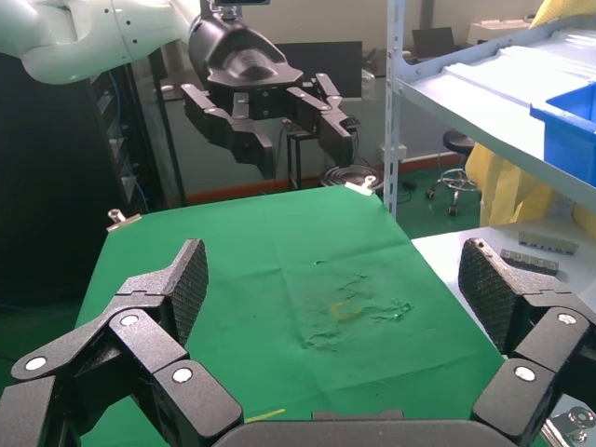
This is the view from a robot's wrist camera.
In camera coordinates, the point at (x=400, y=327) has a depth of 23.3 in.
The camera is separated from the point at (x=60, y=209) by 71.3 in.
From where the picture was taken, the point at (x=564, y=62) is about 25.1 in away.
Of the point at (x=414, y=321) and the point at (x=409, y=385), the lower depth value goes to the point at (x=409, y=385).
Looking at the point at (x=502, y=187) and the point at (x=397, y=77), the camera sits closer to the point at (x=397, y=77).
